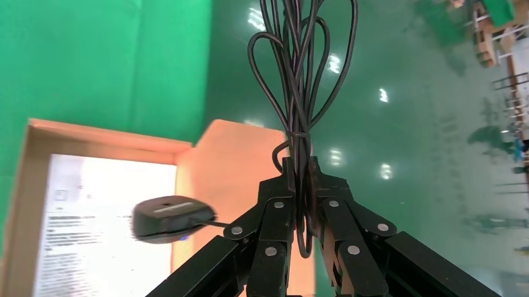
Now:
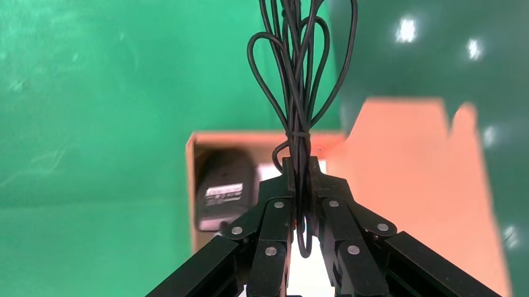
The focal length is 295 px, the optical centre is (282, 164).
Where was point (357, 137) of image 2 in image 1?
[209, 147]
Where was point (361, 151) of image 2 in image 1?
[210, 160]
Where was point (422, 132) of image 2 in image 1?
[270, 151]
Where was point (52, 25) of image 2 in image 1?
out of view
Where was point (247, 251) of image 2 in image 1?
on the gripper
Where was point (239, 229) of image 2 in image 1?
on the gripper
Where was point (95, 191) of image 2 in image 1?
out of view
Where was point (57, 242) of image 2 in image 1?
out of view
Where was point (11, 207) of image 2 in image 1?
out of view
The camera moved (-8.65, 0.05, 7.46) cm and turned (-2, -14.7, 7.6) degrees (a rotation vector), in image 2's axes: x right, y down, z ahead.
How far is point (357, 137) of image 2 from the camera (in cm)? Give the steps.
In image 1: (209, 147)
Lens distortion: small
Without the rotation = (209, 147) rotated by (2, 14.7, -7.6) degrees = (284, 142)
Disparity in x = 284 - 357 = -73 px
Pixels from centre = 284 - 282 = 2 px
Depth = (focal length * move right - pixels from centre * move ahead) / disparity = (295 * (-8.65) - 2 * 7.46) / (-73) = (-2551.75 - 14.92) / (-73) = -2566.67 / (-73) = 35.2 cm
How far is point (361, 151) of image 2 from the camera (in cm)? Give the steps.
In image 1: (210, 160)
Lens distortion: small
Without the rotation = (210, 160) rotated by (2, 14.7, -7.6) degrees = (286, 154)
Disparity in x = 286 - 361 = -75 px
Pixels from centre = 286 - 282 = 4 px
Depth = (focal length * move right - pixels from centre * move ahead) / disparity = (295 * (-8.65) - 4 * 7.46) / (-75) = (-2551.75 - 29.84) / (-75) = -2581.59 / (-75) = 34.4 cm
